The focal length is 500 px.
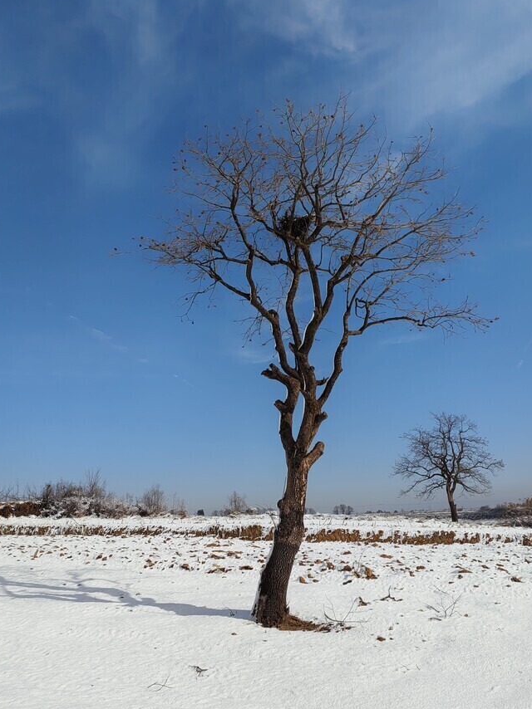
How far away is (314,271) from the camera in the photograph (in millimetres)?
7981

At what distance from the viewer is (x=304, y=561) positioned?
33.7ft

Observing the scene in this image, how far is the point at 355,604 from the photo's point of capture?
7282mm

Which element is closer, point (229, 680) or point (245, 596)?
point (229, 680)

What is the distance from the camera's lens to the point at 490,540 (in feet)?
44.6

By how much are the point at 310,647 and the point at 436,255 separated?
6154 mm

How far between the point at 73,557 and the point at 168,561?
237cm

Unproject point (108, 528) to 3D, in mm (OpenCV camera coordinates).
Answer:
(-6169, 6822, 19869)

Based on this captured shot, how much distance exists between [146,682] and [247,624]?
189cm

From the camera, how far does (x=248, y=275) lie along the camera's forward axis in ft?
26.4

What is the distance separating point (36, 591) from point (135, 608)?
2.09 meters

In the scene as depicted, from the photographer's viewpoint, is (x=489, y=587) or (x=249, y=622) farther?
(x=489, y=587)

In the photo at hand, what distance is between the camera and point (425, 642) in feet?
19.1

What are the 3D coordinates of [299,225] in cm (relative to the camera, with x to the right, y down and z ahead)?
(54, -206, 804)

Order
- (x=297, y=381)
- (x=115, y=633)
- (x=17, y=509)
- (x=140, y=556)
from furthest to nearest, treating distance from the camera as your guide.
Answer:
(x=17, y=509), (x=140, y=556), (x=297, y=381), (x=115, y=633)

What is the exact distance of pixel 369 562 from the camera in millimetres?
9810

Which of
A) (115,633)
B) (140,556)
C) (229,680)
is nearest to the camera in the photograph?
(229,680)

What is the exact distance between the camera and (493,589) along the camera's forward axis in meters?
7.81

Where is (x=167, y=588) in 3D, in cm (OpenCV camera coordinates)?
(-163, 388, 835)

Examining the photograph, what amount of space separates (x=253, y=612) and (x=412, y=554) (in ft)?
17.6

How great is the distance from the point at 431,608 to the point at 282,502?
2.62 meters

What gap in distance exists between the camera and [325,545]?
1239 cm

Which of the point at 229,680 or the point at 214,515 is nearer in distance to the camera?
the point at 229,680
